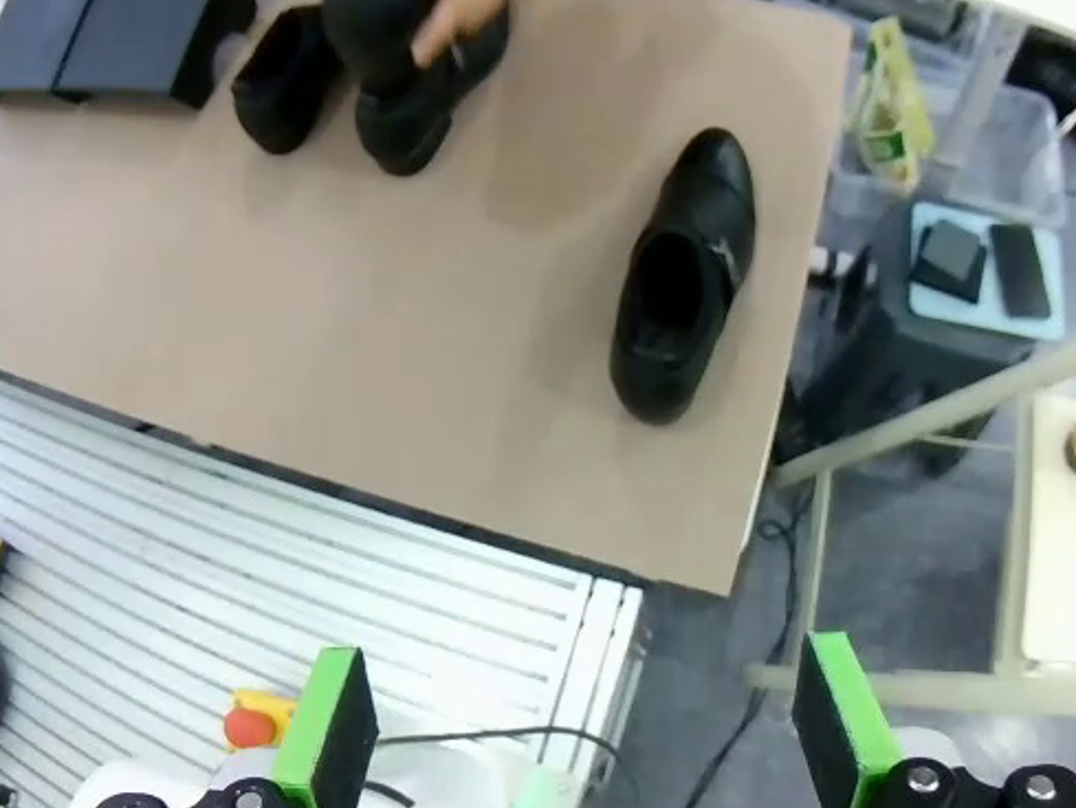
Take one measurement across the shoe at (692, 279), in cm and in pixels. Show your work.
Real span ≈ 8.4 cm
Edge pixels: (631, 253), (734, 297)
Span in the image = √((734 − 631)² + (297 − 253)²) = 112 px
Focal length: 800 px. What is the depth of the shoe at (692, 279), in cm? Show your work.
Distance = focal length × real span / span in the image = 800 × 8.4 / 112 = 60.0 cm
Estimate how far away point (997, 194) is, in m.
1.535
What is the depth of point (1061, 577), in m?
0.740
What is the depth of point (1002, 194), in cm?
153.4
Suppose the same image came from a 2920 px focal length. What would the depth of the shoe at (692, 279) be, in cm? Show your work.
Distance = focal length × real span / span in the image = 2920 × 8.4 / 112 = 219.0 cm
